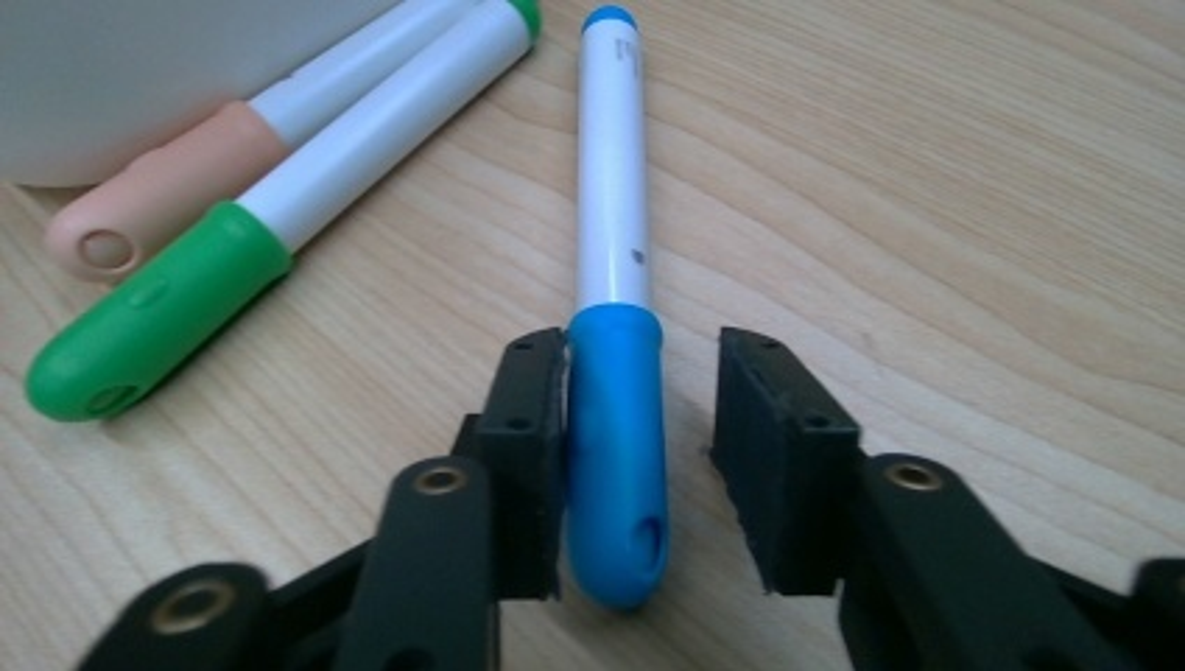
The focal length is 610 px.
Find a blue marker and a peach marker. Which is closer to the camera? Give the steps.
Blue marker: pixel (616, 331), depth ~ 9.1 cm
Peach marker: pixel (110, 230), depth ~ 11.3 cm
Depths: 9.1 < 11.3
Closer: blue marker
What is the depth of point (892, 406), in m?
0.113
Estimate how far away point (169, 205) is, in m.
0.118
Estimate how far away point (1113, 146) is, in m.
0.144
